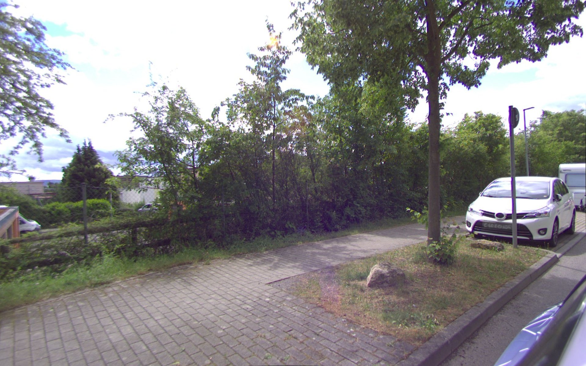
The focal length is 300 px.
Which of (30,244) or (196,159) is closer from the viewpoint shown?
(30,244)

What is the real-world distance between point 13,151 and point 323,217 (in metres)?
7.35

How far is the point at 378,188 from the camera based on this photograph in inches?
452

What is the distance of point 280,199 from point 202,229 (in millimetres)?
2243

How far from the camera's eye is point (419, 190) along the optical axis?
1299 centimetres

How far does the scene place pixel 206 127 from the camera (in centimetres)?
763

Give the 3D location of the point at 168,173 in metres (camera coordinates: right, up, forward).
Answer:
(-2.54, 0.12, 6.41)

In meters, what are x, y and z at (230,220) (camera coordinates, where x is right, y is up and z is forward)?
(-1.42, -0.97, 7.39)

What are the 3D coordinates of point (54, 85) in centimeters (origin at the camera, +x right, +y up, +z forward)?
(-348, 134, 449)

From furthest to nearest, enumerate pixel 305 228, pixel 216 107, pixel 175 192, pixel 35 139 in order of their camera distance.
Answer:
pixel 305 228
pixel 216 107
pixel 175 192
pixel 35 139

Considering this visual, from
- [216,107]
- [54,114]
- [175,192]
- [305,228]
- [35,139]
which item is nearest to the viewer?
[54,114]

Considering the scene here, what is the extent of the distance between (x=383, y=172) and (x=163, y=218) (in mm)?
8791

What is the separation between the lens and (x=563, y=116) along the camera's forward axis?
3014 centimetres

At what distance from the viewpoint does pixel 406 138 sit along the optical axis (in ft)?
37.6

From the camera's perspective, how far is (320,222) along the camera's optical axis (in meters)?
9.27

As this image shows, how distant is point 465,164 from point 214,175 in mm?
13582

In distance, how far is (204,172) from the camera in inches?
315

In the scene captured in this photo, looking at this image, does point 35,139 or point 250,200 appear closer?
point 35,139

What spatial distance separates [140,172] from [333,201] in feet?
18.9

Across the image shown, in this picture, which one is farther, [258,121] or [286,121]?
[286,121]

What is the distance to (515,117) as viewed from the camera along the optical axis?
20.5 feet

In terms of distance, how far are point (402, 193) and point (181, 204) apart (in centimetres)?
906

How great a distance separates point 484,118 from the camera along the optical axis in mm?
16263
